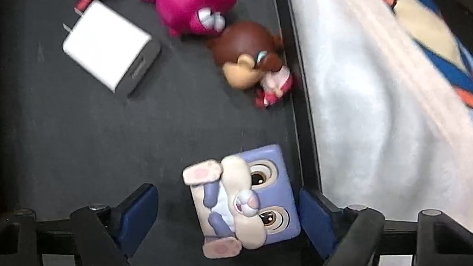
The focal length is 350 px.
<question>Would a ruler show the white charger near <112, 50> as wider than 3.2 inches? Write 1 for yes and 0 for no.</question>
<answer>0</answer>
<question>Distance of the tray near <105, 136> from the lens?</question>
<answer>19.9 centimeters</answer>
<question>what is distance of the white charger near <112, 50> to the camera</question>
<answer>18.2 centimeters</answer>
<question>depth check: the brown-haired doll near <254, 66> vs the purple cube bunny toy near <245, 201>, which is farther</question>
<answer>The brown-haired doll</answer>
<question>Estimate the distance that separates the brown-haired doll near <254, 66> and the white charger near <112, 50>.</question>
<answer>8.0 centimeters</answer>
